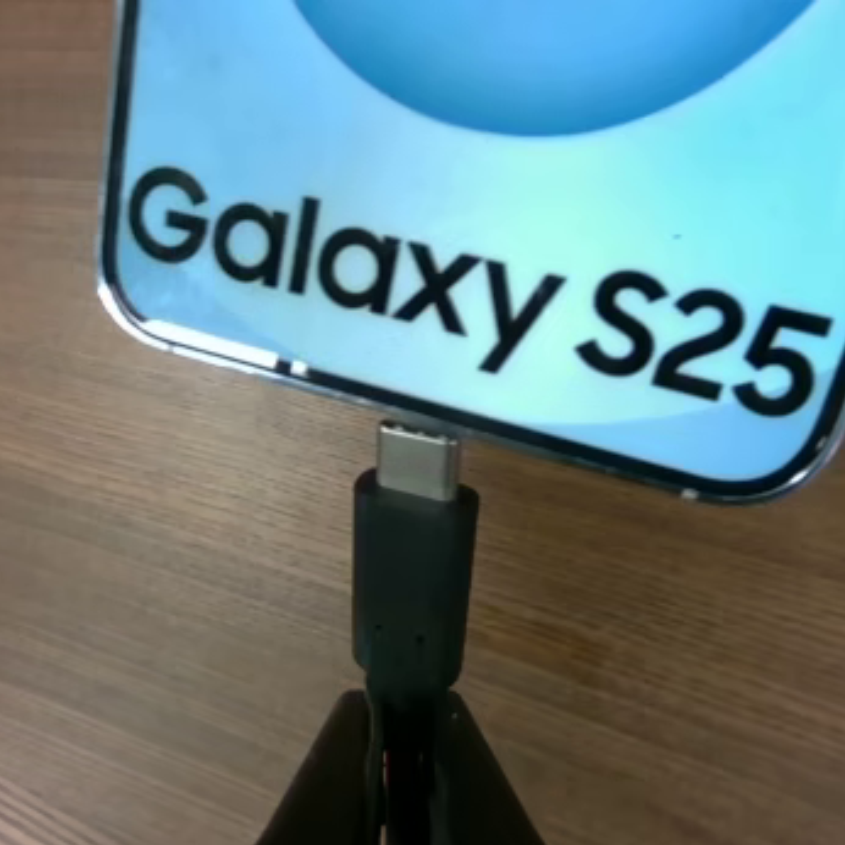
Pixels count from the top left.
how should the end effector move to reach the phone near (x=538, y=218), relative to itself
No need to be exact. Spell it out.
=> Right one centimetre, then up six centimetres, then back one centimetre.
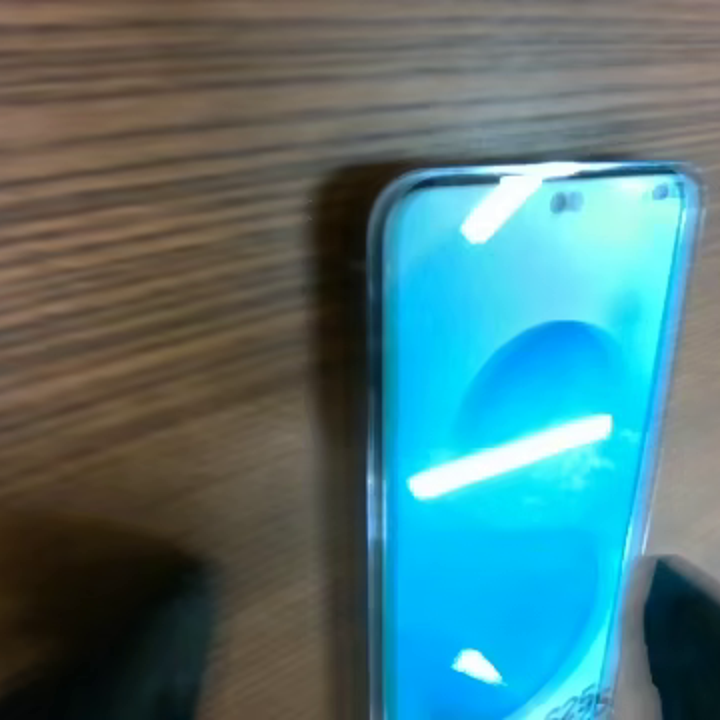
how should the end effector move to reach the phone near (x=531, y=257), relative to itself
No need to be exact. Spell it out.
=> Right two centimetres, then up four centimetres, then forward three centimetres.
